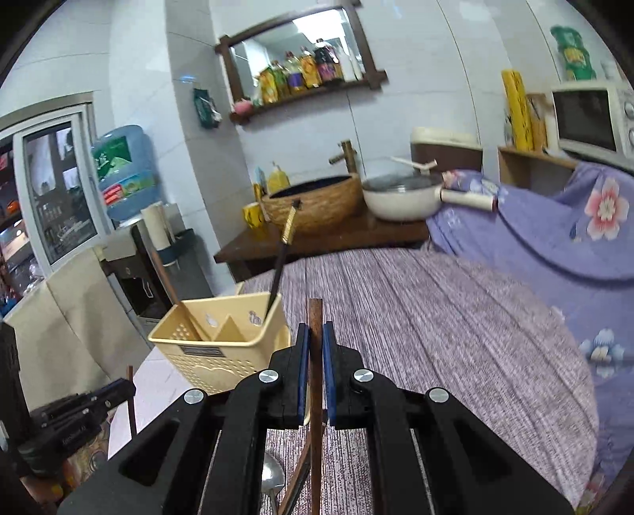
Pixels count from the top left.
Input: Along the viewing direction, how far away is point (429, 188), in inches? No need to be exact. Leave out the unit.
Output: 25
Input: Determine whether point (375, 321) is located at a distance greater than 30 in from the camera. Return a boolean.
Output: False
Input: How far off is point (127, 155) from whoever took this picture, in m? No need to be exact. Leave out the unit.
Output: 0.67
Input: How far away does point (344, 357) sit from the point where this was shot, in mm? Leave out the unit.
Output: 88
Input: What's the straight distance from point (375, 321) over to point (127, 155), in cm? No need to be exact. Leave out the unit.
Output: 103
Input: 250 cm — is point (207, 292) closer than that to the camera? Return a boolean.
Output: True
